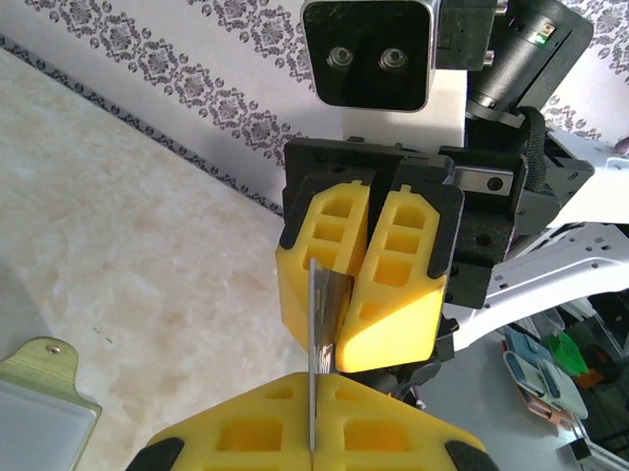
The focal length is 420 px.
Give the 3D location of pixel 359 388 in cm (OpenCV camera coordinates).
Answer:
(0.9, 3.0, 8.1)

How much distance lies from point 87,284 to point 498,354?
2.319 ft

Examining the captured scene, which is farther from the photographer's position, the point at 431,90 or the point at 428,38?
the point at 431,90

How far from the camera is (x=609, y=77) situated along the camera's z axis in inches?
23.62

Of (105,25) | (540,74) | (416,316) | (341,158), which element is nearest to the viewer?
(416,316)

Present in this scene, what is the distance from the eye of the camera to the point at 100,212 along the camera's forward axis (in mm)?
452

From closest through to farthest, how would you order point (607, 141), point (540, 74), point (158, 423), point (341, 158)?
1. point (341, 158)
2. point (540, 74)
3. point (158, 423)
4. point (607, 141)

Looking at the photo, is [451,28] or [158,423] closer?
[451,28]

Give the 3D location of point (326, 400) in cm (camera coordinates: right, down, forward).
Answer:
(0.2, 3.1, 7.7)

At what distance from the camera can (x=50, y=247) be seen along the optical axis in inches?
15.23

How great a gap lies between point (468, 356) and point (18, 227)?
66.3 cm

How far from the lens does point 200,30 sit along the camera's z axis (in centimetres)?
58.8

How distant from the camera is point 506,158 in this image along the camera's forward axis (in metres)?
0.165

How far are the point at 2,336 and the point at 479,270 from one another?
34.2 cm

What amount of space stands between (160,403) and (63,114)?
15.54 inches

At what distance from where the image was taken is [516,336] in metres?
0.800

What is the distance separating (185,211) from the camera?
53.8 centimetres

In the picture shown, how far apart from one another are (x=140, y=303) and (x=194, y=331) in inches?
2.35

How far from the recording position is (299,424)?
6.8cm

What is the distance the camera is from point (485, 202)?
0.572ft

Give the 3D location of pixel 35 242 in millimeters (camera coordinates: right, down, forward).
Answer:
(-259, 7, 381)

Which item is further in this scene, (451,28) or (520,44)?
(520,44)

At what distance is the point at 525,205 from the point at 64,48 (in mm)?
670
